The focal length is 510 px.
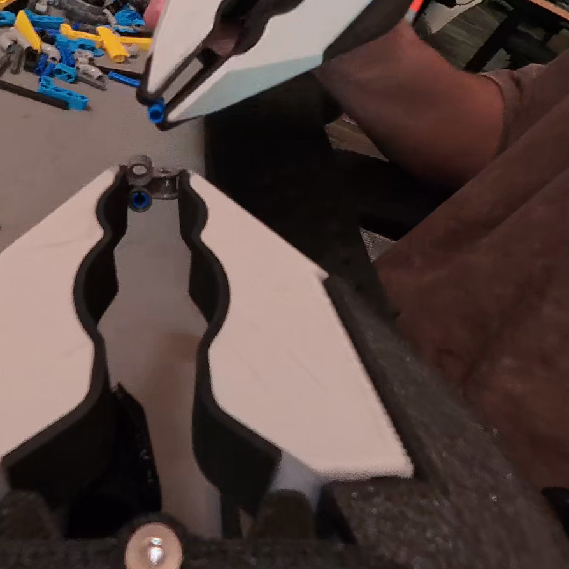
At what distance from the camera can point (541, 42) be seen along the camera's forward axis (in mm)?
3535

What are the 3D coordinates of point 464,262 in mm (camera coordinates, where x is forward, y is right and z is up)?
(336, 97, 17)

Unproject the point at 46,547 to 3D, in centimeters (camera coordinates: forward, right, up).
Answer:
(5.1, -2.5, -2.6)

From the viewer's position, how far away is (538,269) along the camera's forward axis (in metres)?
0.31

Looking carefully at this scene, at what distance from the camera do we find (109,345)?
20.9cm

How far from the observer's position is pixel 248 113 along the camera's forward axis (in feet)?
1.21

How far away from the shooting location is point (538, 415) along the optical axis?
286 mm

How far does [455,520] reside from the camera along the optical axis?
0.07m

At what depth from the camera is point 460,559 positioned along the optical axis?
2.57 inches

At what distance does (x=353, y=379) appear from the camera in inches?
3.23

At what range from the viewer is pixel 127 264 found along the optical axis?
241 millimetres

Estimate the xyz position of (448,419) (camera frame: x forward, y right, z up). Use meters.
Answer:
(0.080, 0.020, -0.017)
